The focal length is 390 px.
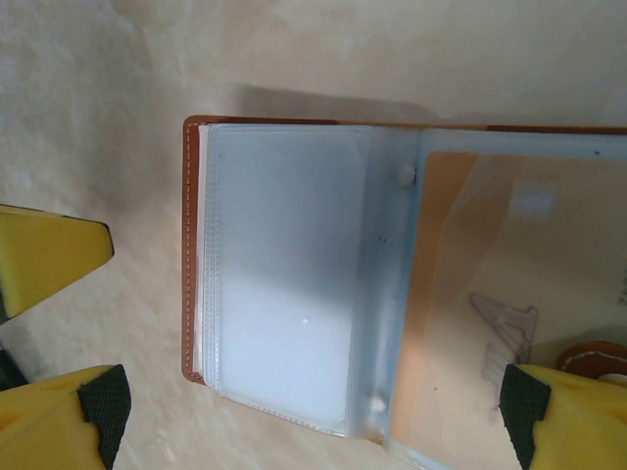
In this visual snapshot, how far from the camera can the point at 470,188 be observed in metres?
0.091

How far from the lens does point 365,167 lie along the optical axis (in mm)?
102

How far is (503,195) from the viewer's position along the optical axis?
87mm

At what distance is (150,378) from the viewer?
215 mm

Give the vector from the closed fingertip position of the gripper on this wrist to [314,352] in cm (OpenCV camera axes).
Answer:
(0.0, -0.1, 2.4)

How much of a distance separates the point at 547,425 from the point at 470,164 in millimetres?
58

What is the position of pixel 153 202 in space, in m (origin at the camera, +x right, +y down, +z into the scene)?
(-0.081, -0.019, 0.195)

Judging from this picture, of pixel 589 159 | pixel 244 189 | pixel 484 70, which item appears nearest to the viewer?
pixel 589 159

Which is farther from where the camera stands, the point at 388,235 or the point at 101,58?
the point at 101,58

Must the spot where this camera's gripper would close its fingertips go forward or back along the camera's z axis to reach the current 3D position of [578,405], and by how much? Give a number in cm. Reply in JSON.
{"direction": "back", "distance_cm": 2.4}

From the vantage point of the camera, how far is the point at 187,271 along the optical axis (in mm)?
143

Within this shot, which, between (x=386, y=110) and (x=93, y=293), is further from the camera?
(x=93, y=293)

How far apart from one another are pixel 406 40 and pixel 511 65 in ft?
0.101

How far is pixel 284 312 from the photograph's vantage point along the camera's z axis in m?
0.121

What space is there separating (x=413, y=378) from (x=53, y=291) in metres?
0.121

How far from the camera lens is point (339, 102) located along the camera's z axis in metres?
0.126

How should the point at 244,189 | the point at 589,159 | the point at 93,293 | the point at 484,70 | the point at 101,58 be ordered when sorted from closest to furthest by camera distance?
1. the point at 589,159
2. the point at 484,70
3. the point at 244,189
4. the point at 101,58
5. the point at 93,293

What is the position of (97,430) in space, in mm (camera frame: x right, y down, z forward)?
(-46, 41, 82)

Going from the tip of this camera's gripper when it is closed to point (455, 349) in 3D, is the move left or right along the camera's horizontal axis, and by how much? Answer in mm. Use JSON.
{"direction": "right", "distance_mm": 36}

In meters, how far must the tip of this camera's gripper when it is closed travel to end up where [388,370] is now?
0.027

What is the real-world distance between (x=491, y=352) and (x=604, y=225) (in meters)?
0.038

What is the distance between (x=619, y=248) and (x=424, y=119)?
58 millimetres

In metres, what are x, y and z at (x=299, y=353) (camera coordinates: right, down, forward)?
(-0.004, 0.036, 0.120)

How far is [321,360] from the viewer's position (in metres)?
0.116

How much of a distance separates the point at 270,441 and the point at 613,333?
13.3cm

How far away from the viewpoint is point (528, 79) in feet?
0.309

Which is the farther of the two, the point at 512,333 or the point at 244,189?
the point at 244,189
